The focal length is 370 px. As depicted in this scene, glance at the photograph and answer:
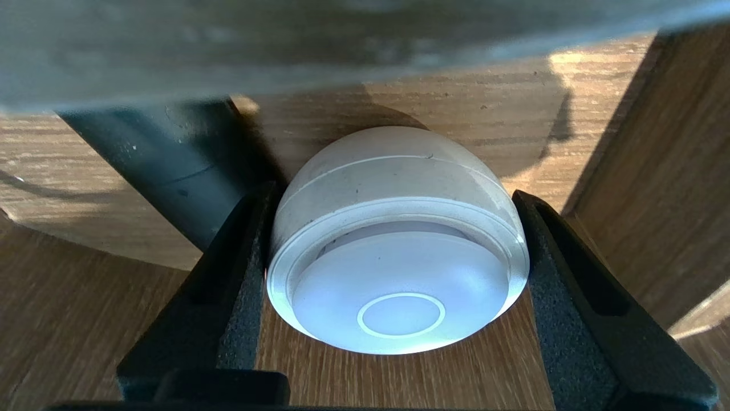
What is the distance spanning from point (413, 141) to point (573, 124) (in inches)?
2.86

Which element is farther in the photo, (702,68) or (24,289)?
(24,289)

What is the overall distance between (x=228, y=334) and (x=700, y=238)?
0.423ft

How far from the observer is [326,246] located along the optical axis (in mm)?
95

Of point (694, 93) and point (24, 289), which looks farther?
point (24, 289)

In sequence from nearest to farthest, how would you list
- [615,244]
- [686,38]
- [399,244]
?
1. [399,244]
2. [686,38]
3. [615,244]

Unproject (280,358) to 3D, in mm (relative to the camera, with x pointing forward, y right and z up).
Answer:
(164, -39, -67)

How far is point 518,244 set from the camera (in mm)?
98

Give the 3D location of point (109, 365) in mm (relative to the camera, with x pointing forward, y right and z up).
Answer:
(147, -104, -63)

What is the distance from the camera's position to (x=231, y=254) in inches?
3.60

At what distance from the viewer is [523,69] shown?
12.0 centimetres

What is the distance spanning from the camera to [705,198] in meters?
0.104

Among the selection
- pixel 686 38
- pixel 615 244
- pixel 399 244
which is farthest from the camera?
pixel 615 244

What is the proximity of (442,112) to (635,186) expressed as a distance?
0.073 meters

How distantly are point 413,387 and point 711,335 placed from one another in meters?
0.101

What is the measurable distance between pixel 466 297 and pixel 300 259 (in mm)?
46

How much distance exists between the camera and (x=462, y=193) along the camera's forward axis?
0.092 m

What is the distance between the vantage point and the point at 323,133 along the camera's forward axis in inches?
5.26

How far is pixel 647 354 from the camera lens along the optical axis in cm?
6.6

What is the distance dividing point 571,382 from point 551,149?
0.093 m

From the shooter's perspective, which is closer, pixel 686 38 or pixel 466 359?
pixel 686 38

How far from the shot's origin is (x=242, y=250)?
0.089 metres

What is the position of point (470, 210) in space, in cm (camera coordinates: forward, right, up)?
(9.1, 2.6, 0.0)
